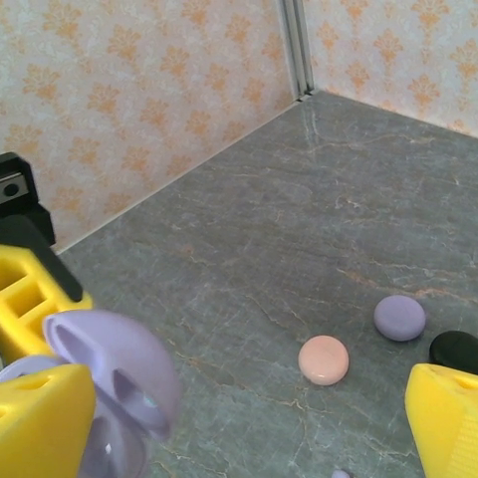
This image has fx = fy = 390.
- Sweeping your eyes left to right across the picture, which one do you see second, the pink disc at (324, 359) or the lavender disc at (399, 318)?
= the lavender disc
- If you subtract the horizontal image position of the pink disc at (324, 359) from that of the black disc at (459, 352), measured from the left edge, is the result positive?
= yes
